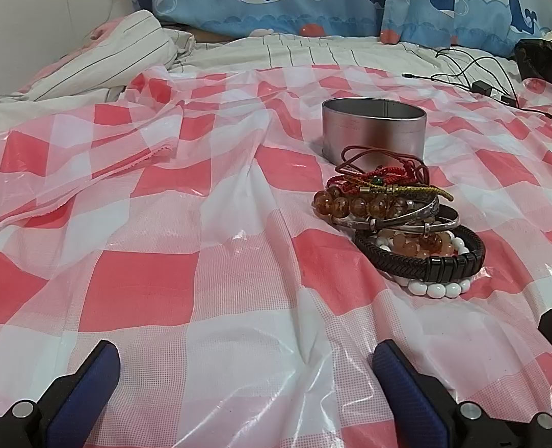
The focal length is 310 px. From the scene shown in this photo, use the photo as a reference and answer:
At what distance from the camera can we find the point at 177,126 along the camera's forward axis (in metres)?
0.29

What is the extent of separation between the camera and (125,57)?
1.972ft

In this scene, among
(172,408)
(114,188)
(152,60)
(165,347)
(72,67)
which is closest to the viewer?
(172,408)

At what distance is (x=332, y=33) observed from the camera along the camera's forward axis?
983 mm

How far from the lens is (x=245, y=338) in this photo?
114 millimetres

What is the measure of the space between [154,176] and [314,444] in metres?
0.21

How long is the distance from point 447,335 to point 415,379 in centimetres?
3.8

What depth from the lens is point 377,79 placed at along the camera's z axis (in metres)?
0.54

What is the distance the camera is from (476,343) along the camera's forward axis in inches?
3.92

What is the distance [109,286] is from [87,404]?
0.07m

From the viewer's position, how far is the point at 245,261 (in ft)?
0.49

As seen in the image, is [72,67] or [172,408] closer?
[172,408]

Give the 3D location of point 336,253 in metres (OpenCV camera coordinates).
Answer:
(0.030, 0.014, 0.155)

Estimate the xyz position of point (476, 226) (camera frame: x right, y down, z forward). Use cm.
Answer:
(13.6, -0.2, 18.2)

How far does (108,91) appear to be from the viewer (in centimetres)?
57.5

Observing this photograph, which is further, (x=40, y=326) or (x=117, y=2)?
(x=117, y=2)

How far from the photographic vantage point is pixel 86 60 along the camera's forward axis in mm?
531

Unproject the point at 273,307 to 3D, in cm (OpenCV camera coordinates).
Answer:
(-0.1, 3.4, 12.5)

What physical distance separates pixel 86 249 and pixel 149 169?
0.298 ft

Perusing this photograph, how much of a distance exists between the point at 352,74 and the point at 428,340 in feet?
1.81

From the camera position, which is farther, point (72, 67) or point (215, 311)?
point (72, 67)

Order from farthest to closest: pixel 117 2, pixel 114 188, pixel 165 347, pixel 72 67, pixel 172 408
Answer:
pixel 117 2 → pixel 72 67 → pixel 114 188 → pixel 165 347 → pixel 172 408

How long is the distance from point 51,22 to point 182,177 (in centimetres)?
104.3
